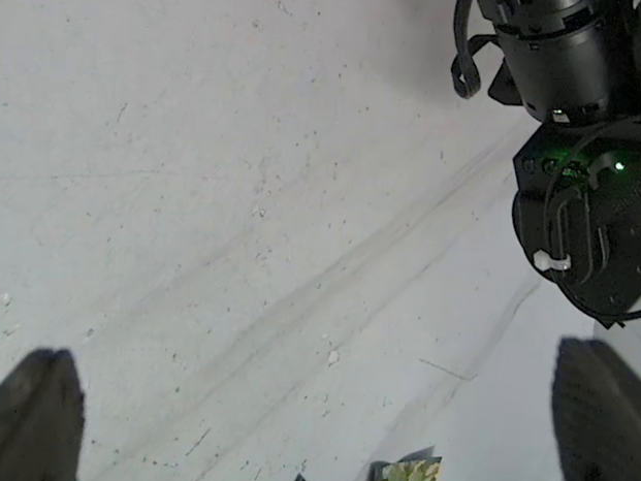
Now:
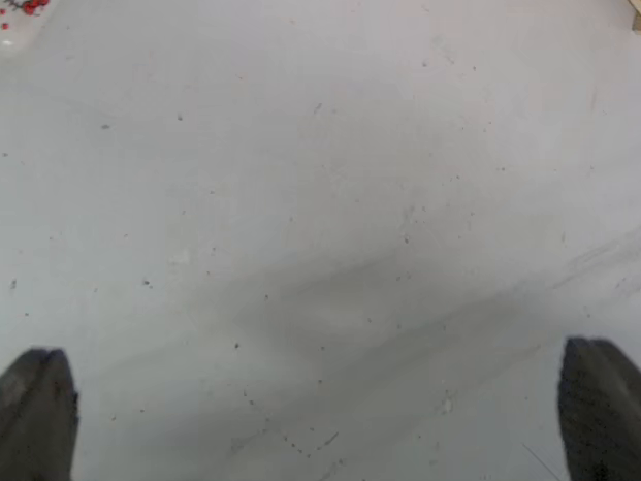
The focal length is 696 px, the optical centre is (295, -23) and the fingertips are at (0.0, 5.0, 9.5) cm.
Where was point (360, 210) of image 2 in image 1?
[198, 202]
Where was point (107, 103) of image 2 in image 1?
out of view
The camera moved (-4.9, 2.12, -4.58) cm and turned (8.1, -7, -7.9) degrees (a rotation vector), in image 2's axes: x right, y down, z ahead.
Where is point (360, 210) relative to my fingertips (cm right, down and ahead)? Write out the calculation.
Same point in image 1: (198, 202)
Lens distortion: small
Without the rotation = (198, 202) rotated by (-8.1, 7, 7.9) degrees = (242, 302)
Disparity in x = 242 - 360 = -118 px
Pixels from centre = 242 - 295 = -53 px
Depth = (focal length * move right - pixels from centre * move ahead) / disparity = (696 * (-4.9) - (-53) * (-4.58)) / (-118) = (-3410.4 - 242.74) / (-118) = -3653.14 / (-118) = 31.0 cm
Right of the camera ~ 2.9 cm
Down from the camera ~ 9.7 cm
From the fingertips = (right, down, depth) - fingertips = (2.9, 9.7, 31.0) - (0.0, 5.0, 9.5) = (2.9, 4.7, 21.5) cm
Between the fingers? no
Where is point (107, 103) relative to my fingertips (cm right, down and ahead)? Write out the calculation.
Same point in image 1: out of view, so can't triangulate
Depth by eye ~ 23.0 cm
Right of the camera ~ -6.2 cm
Down from the camera ~ 3.9 cm
From the fingertips = (right, down, depth) - fingertips = (-6.2, 3.9, 23.0) - (0.0, 5.0, 9.5) = (-6.2, -1.1, 13.5) cm
Between the fingers? no
